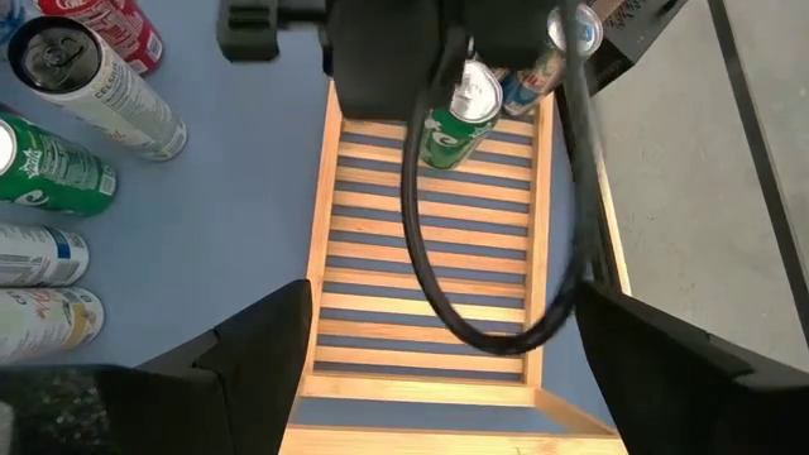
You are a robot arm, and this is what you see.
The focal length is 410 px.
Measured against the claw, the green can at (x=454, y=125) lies right.
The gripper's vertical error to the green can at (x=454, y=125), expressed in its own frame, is 15 millimetres up.
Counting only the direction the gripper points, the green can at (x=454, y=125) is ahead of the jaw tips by 269 millimetres.
